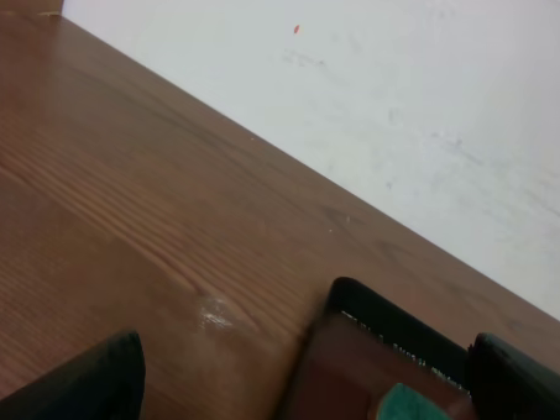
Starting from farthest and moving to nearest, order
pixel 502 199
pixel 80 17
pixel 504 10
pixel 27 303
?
pixel 80 17
pixel 502 199
pixel 504 10
pixel 27 303

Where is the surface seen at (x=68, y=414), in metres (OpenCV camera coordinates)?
(-0.035, 0.034, 0.069)

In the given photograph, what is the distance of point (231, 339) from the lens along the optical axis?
0.310 m

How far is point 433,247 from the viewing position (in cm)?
60.6

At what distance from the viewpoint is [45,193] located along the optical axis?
0.345m

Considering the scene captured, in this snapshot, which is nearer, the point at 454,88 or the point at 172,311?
the point at 172,311

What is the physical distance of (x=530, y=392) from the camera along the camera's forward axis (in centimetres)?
6.7

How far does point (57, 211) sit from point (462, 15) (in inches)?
19.77

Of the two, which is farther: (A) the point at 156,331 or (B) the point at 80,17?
(B) the point at 80,17

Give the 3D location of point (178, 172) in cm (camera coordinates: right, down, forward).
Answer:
(-11.2, -4.2, 45.7)

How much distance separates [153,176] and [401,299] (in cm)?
30.5

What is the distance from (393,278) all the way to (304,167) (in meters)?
0.226

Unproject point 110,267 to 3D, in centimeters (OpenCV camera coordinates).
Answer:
(-12.8, 4.4, 31.4)

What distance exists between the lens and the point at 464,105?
0.529 metres

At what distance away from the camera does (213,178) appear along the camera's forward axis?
481 millimetres

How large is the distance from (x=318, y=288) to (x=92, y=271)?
0.206m

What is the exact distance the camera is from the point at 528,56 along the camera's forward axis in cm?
48.3

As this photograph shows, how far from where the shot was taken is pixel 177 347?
0.929 feet

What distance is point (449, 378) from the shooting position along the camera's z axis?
0.367 m

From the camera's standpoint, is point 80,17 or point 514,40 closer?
point 514,40

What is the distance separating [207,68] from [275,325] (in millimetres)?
434

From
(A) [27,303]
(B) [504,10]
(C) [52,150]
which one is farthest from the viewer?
(B) [504,10]

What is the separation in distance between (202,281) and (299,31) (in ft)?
1.269
